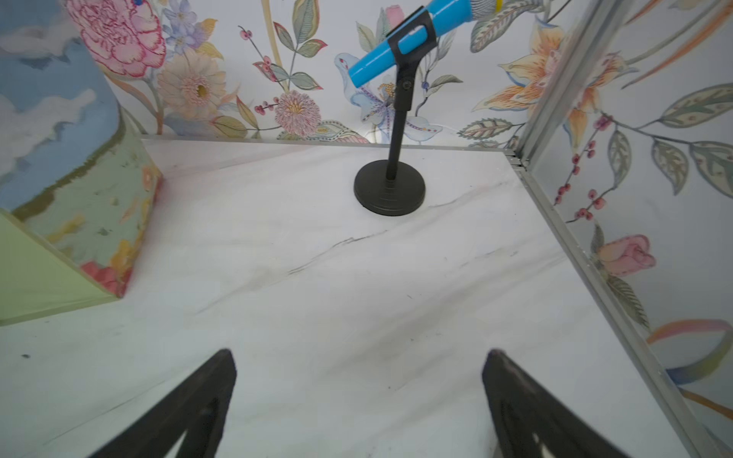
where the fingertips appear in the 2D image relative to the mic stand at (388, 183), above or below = Below.
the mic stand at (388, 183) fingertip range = 32.0 centimeters.
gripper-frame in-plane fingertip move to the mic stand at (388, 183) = Right by 5.2 centimeters, then down by 4.7 centimeters.
